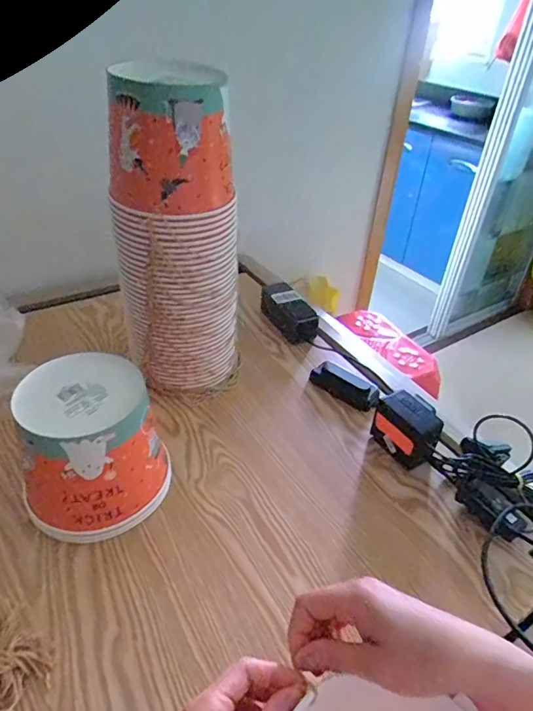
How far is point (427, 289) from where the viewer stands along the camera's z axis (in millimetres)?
2577

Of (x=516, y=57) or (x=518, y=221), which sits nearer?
(x=516, y=57)

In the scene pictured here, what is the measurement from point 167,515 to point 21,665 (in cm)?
19.2

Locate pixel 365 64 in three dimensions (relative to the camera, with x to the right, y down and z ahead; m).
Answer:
(0.267, -0.782, 1.284)

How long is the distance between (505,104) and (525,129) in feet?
0.462

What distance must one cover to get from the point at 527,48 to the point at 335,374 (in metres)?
1.829

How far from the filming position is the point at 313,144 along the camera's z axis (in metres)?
1.549

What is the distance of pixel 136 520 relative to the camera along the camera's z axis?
549mm

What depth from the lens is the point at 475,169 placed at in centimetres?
222.2

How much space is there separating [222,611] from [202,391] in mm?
326

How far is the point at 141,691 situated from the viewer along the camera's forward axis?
1.378ft

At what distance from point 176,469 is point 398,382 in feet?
1.307

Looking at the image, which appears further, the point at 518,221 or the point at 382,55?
the point at 518,221

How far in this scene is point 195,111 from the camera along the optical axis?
20.14 inches

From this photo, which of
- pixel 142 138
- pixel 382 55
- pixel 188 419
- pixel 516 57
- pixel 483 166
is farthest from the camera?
pixel 483 166

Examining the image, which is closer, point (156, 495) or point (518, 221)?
point (156, 495)

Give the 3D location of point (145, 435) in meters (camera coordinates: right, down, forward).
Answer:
(-0.130, 0.086, 0.514)

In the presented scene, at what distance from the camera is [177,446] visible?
0.634 metres

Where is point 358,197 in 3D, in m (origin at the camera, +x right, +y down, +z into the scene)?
(0.288, -0.496, 1.499)

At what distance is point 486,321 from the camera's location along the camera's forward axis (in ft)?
7.771

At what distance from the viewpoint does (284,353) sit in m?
0.812

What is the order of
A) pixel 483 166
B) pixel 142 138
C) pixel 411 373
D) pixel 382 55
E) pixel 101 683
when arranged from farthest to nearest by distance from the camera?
pixel 483 166 > pixel 382 55 > pixel 411 373 > pixel 142 138 > pixel 101 683

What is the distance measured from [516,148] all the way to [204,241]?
6.879ft
